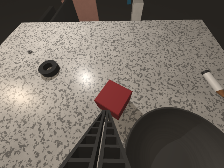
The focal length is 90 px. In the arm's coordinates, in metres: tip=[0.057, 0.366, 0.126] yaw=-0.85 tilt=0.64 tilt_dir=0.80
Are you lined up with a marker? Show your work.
Marker: pixel (213, 82)
Spot straight below the gripper: (111, 124)
Gap right in the image ≈ 0.276 m
Gap up in the image ≈ 0.110 m
Image right, in the arm's axes = (cos(yaw), sin(yaw)) = (cos(-0.85), sin(-0.85)) = (0.660, -0.751)
Image up, in the arm's axes = (-sin(yaw), cos(yaw)) = (0.751, 0.660)
Move = gap right × image right + gap up × image up = 0.276 × (0.660, -0.751) + 0.110 × (0.751, 0.660) = (0.265, -0.135) m
Target = tip + move = (0.057, 0.366) + (0.265, -0.135) = (0.322, 0.231) m
Distance to move = √(0.265² + (-0.135)²) = 0.297 m
Lined up (within 0.02 m)? 0.297 ≥ 0.02, so no
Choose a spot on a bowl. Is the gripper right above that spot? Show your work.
Bowl: pixel (174, 141)
Spot straight below the gripper: (111, 124)
Gap right in the image ≈ 0.139 m
Gap up in the image ≈ -0.031 m
Image right, in the arm's axes = (cos(yaw), sin(yaw)) = (cos(-0.85), sin(-0.85)) = (0.660, -0.751)
Image up, in the arm's axes = (-sin(yaw), cos(yaw)) = (0.751, 0.660)
Move = gap right × image right + gap up × image up = 0.139 × (0.660, -0.751) + (-0.031) × (0.751, 0.660) = (0.068, -0.125) m
Target = tip + move = (0.057, 0.366) + (0.068, -0.125) = (0.125, 0.241) m
Distance to move = √(0.068² + (-0.125)²) = 0.142 m
Lined up (within 0.02 m)? 0.142 ≥ 0.02, so no
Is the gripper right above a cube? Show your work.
Cube: pixel (113, 98)
Spot straight below the gripper: (111, 124)
Gap right in the image ≈ 0.006 m
Gap up in the image ≈ 0.045 m
Image right, in the arm's axes = (cos(yaw), sin(yaw)) = (cos(-0.85), sin(-0.85)) = (0.660, -0.751)
Image up, in the arm's axes = (-sin(yaw), cos(yaw)) = (0.751, 0.660)
Move = gap right × image right + gap up × image up = 0.006 × (0.660, -0.751) + 0.045 × (0.751, 0.660) = (0.038, 0.025) m
Target = tip + move = (0.057, 0.366) + (0.038, 0.025) = (0.095, 0.391) m
Distance to move = √(0.038² + 0.025²) = 0.045 m
Lined up (within 0.02 m)? 0.045 ≥ 0.02, so no
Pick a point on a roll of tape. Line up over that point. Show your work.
Roll of tape: pixel (46, 66)
Spot straight below the gripper: (111, 124)
Gap right in the image ≈ -0.231 m
Gap up in the image ≈ 0.181 m
Image right, in the arm's axes = (cos(yaw), sin(yaw)) = (cos(-0.85), sin(-0.85)) = (0.660, -0.751)
Image up, in the arm's axes = (-sin(yaw), cos(yaw)) = (0.751, 0.660)
Move = gap right × image right + gap up × image up = -0.231 × (0.660, -0.751) + 0.181 × (0.751, 0.660) = (-0.017, 0.293) m
Target = tip + move = (0.057, 0.366) + (-0.017, 0.293) = (0.040, 0.659) m
Distance to move = √((-0.017)² + 0.293²) = 0.293 m
Lined up before moving (within 0.02 m)? 0.293 ≥ 0.02, so no
